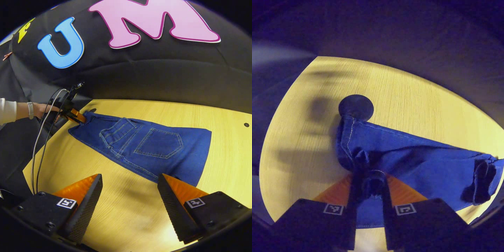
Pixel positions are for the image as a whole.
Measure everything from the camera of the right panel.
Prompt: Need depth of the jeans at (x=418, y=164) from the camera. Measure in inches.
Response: 6.1 inches.

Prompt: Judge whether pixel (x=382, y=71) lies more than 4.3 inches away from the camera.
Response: Yep.

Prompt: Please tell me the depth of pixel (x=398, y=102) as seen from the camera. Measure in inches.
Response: 8.1 inches.

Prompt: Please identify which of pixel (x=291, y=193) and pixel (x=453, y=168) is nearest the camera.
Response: Pixel (x=291, y=193).

